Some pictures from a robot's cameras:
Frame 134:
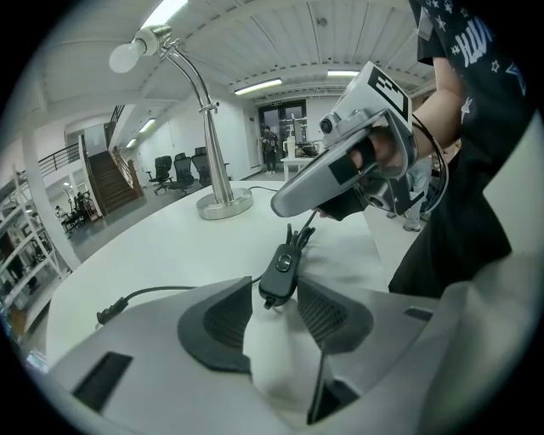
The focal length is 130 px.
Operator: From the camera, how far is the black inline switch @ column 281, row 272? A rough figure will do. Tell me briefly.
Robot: 12 cm.
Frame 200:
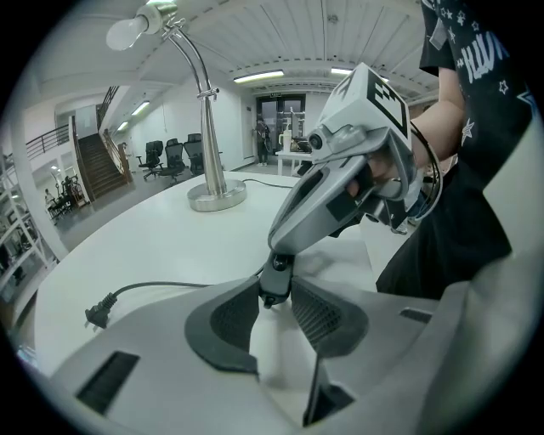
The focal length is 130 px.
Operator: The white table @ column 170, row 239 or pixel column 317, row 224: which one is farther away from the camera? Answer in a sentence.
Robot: The white table @ column 170, row 239 is further away.
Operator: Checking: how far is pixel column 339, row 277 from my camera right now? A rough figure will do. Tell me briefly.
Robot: 14 cm.
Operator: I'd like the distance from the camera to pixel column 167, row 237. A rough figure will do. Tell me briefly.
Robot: 19 cm, roughly.
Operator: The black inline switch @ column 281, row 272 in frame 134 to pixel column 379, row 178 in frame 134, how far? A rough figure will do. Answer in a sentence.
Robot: The distance is about 15 cm.
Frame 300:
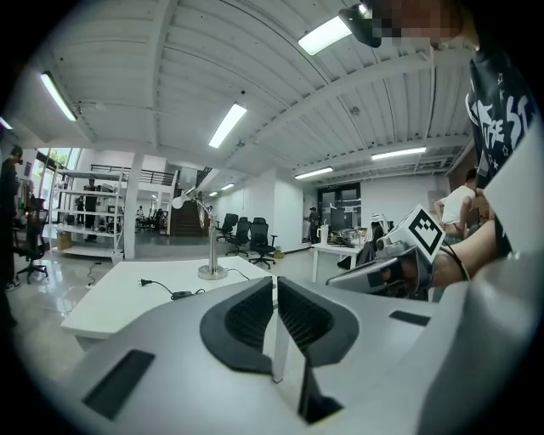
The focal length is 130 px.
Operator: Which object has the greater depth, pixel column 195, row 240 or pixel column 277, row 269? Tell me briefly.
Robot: Farther: pixel column 195, row 240
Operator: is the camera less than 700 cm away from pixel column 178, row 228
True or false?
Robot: True.
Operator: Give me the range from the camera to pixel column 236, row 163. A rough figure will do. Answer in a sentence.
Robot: Its depth is about 380 cm.
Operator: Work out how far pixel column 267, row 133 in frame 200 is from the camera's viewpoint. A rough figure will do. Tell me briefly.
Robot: Estimated at 405 cm.
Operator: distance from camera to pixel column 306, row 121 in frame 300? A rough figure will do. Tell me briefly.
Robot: Roughly 202 cm from the viewpoint.
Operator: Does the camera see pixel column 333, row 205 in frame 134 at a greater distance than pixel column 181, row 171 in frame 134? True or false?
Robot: False.
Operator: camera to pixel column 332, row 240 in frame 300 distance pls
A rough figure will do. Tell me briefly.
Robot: Looks like 177 cm.
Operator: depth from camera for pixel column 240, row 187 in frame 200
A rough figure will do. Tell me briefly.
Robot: Roughly 33 cm.
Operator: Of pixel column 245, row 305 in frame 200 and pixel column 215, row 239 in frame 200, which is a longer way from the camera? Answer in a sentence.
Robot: That would be pixel column 215, row 239 in frame 200.
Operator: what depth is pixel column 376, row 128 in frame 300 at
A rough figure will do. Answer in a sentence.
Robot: Pixel column 376, row 128 in frame 300 sits about 183 cm away.
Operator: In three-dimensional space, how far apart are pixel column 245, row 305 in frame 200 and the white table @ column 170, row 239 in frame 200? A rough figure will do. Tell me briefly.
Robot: 19 cm or so.
